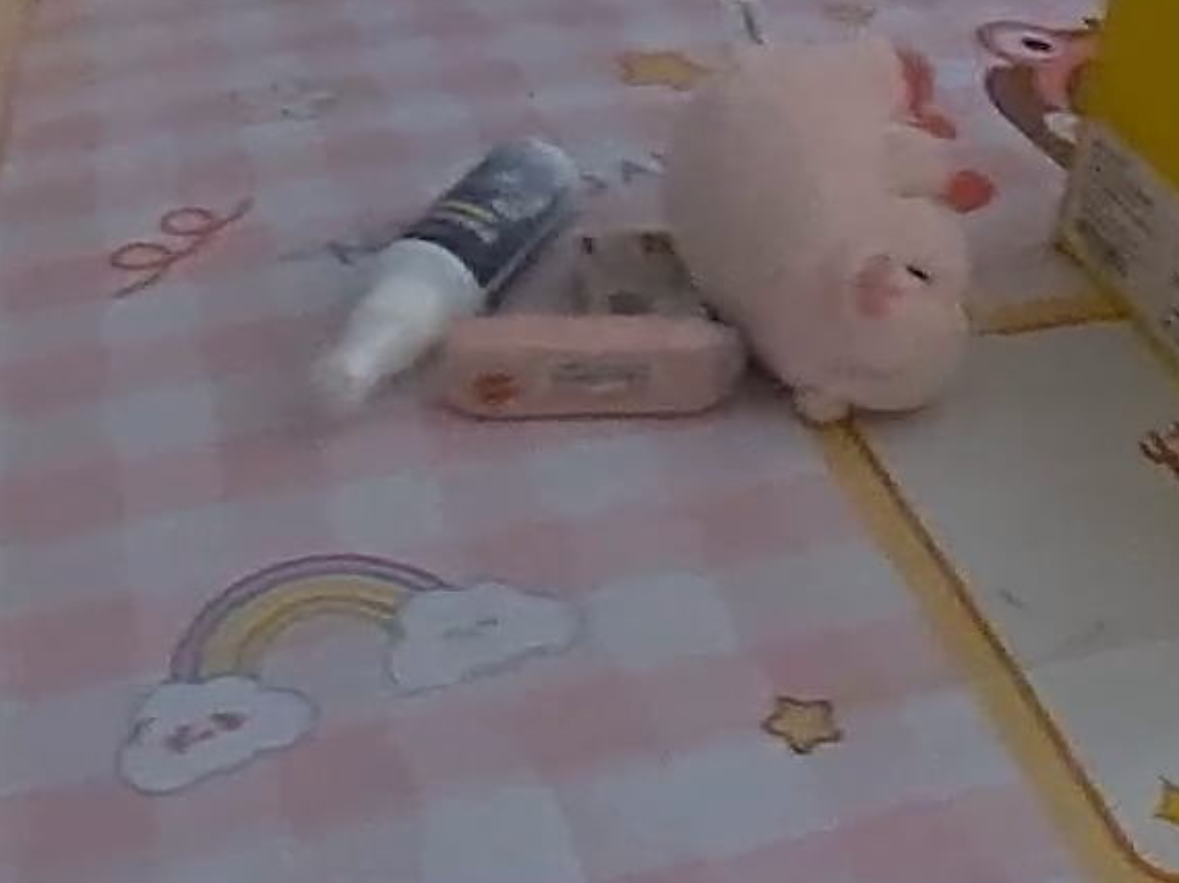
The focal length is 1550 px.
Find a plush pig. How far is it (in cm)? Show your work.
Position in the image: (813, 222)
Edges: (683, 260), (941, 203)
Apparent size = sqrt((941 - 683)^2 + (260 - 203)^2) = 264 px
Real size ≈ 6.9 cm
Depth = focal length * real size / apparent size = 1550 * 6.9 / 264 = 40.5 cm
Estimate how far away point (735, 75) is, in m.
0.397
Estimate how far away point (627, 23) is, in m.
0.589
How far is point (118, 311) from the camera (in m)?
0.422
